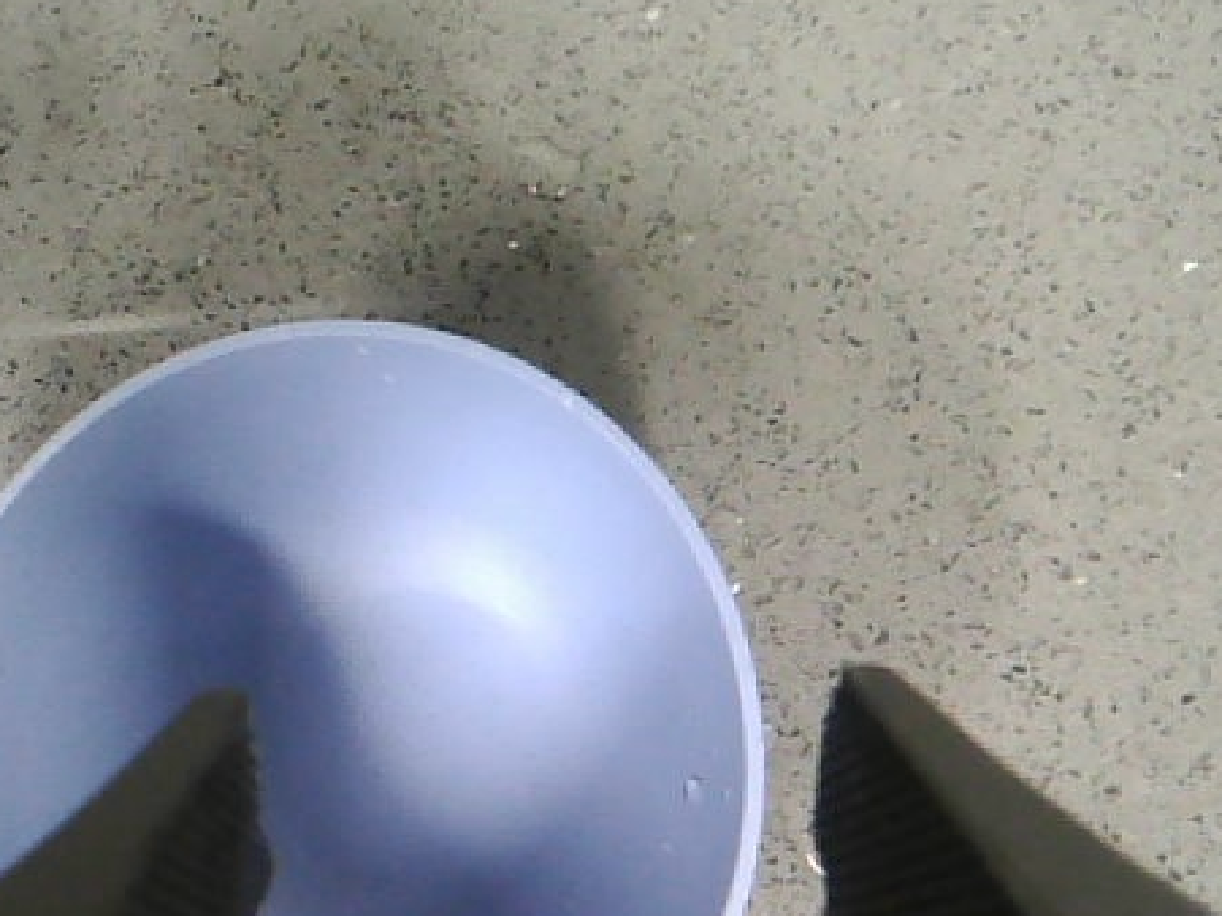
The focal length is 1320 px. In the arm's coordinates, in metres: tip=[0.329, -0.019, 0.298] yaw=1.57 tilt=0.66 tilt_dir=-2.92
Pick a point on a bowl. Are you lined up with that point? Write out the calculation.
Bowl: pixel (337, 703)
Spot straight below the gripper: (668, 787)
Error right in the image ≈ -0.074 m
Error up in the image ≈ 0.020 m
Image right, in the arm's axes = (cos(yaw), sin(yaw)) = (cos(1.57), sin(1.57)) = (0.001, 1.000)
Image up, in the arm's axes = (-sin(yaw), cos(yaw)) = (-1.000, 0.001)
Move = error right × image right + error up × image up = -0.074 × (0.001, 1.000) + 0.020 × (-1.000, 0.001) = (-0.020, -0.074) m
Target = tip + move = (0.329, -0.019) + (-0.020, -0.074) = (0.309, -0.093) m
Length of the move = √((-0.020)² + (-0.074)²) = 0.077 m
Lined up (within 0.02 m)? 0.077 ≥ 0.02, so no
